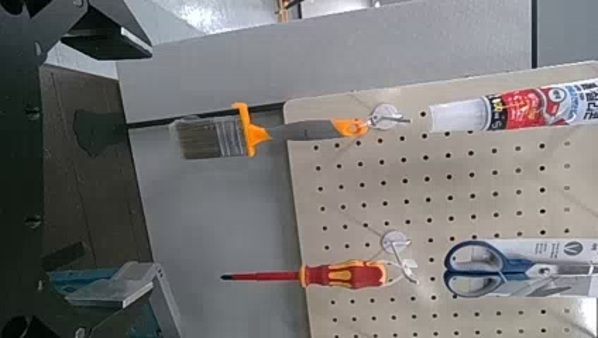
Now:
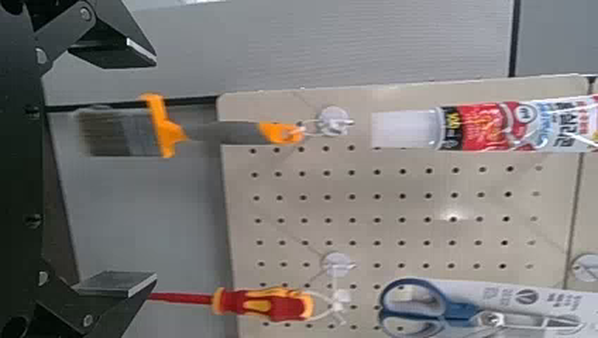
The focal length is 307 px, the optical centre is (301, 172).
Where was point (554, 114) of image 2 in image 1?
[581, 93]
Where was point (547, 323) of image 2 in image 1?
[593, 270]
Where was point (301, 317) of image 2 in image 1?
[379, 282]
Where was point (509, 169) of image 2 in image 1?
[542, 146]
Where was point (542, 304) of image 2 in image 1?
[586, 254]
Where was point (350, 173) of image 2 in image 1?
[402, 161]
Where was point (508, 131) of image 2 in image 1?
[543, 110]
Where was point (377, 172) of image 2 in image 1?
[425, 158]
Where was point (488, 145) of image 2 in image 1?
[527, 123]
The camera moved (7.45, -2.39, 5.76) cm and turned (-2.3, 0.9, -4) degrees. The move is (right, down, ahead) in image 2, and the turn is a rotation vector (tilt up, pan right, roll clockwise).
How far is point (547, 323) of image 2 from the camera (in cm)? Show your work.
Match in image 1: (593, 270)
Lens distortion: small
With the camera's turn undone = (593, 270) rotated by (2.3, -0.9, 4) degrees = (573, 275)
Disparity in y = 275 − 323 = -48 px
Pixels from centre = 275 − 172 = 103 px
Depth = (focal length × move down − pixels from centre × move ahead) / disparity = (307 × (-2.39) − 103 × 5.76) / (-48) = (-733.73 − 593.28) / (-48) = -1327.01 / (-48) = 27.6 cm
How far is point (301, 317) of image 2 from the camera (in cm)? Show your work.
Match in image 1: (379, 282)
Lens distortion: small
With the camera's turn undone = (379, 282) rotated by (2.3, -0.9, 4) degrees = (366, 273)
Disparity in x = 366 − 301 = 65 px
Pixels from centre = 366 − 301 = 65 px
Depth = (focal length × move right − pixels from centre × move ahead) / disparity = (307 × 7.45 − 65 × 5.76) / 65 = (2287.15 − 374.4) / 65 = 1912.75 / 65 = 29.4 cm
